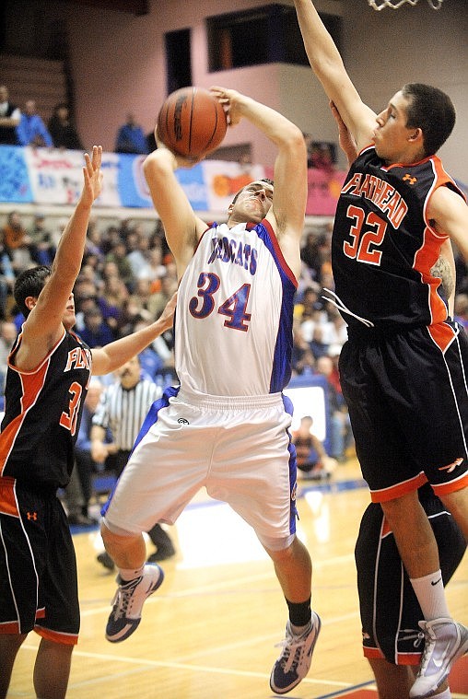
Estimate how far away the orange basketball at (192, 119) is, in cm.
427.3
